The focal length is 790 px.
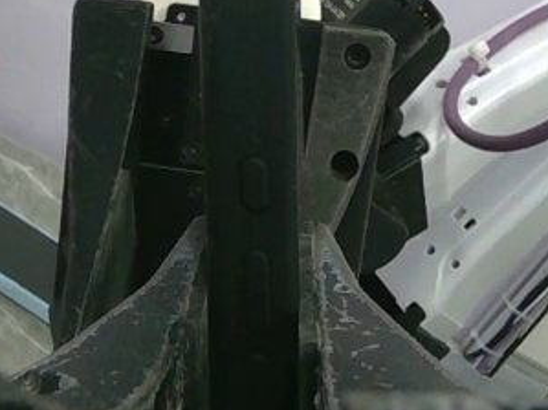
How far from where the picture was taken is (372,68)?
0.227 meters

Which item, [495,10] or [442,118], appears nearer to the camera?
[442,118]

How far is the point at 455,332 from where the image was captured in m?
0.506

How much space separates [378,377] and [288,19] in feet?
0.133

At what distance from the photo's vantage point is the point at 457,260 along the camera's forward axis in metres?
0.494

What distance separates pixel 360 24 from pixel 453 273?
0.763 ft

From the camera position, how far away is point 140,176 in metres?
0.232

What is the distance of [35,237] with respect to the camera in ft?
1.981

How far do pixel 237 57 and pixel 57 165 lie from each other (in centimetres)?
67.7

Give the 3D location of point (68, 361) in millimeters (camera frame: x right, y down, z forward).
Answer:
(-21, 16, 85)

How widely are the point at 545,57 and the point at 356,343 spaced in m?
0.352

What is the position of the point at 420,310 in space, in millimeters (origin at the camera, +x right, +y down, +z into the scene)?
(91, 64, 493)

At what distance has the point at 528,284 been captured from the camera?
84.3cm

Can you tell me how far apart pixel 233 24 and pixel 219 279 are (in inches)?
1.13

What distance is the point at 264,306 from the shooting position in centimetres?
9.5

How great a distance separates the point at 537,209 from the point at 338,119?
0.298 m

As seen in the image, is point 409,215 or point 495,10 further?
point 495,10

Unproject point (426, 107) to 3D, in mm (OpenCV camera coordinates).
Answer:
(77, -49, 393)

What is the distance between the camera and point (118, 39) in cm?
22.7

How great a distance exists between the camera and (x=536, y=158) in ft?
1.577
